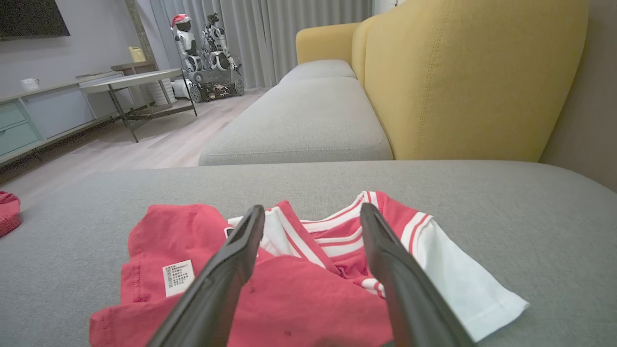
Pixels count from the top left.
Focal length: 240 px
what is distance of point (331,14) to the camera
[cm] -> It's about 308.5 centimeters away.
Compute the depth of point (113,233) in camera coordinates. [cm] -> I'd say 32.7 centimeters.
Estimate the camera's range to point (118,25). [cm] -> Estimated at 269.4 centimeters.
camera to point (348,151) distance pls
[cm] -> Close to 61.7 centimeters.
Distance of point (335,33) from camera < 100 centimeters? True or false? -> false
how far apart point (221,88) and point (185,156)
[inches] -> approx 77.0 inches
